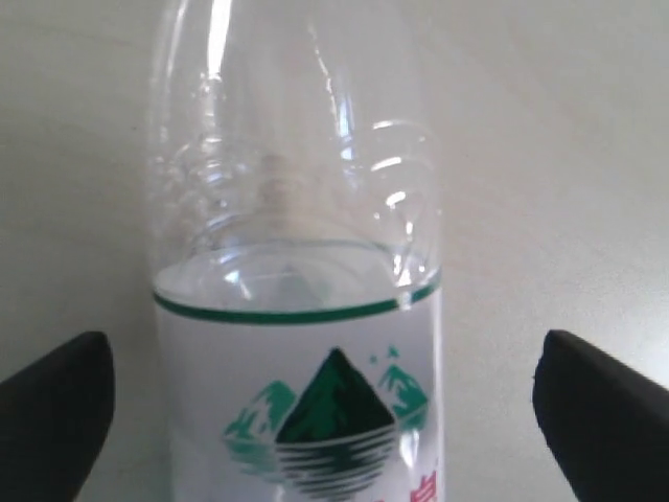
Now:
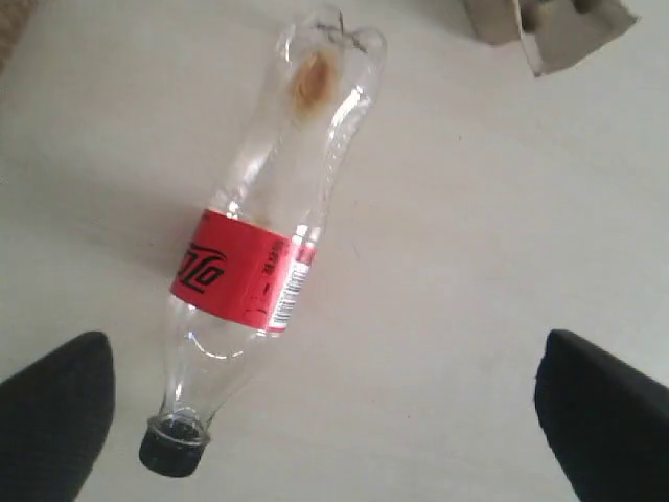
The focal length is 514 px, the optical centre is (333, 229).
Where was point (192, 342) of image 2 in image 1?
out of view
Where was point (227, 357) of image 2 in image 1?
out of view
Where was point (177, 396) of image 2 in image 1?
out of view
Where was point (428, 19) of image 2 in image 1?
out of view
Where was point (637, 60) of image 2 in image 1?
out of view
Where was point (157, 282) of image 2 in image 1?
out of view
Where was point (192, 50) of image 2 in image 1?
out of view
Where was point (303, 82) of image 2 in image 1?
out of view
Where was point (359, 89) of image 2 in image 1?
out of view
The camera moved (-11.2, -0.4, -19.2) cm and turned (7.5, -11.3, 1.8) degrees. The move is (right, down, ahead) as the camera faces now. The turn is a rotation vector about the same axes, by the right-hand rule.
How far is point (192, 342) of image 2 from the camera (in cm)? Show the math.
In image 1: out of view, so can't triangulate
Estimated depth ≈ 29.4 cm
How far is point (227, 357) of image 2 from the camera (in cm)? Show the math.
In image 1: out of view, so can't triangulate
Estimated depth ≈ 29.8 cm
